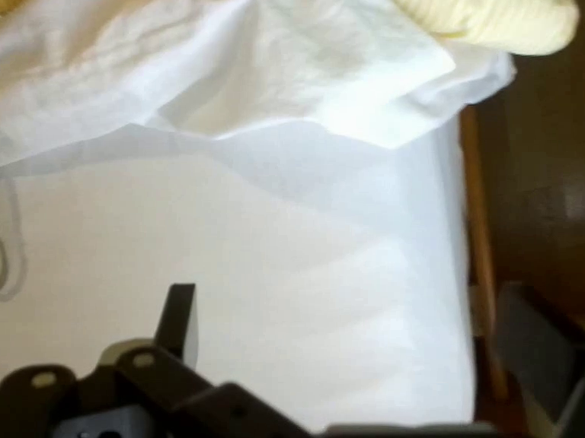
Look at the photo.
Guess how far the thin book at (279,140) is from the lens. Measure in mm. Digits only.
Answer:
Not found
Is the surface at (102,228) more distant from the camera than 420 millimetres? Return a boolean.
Answer:
True
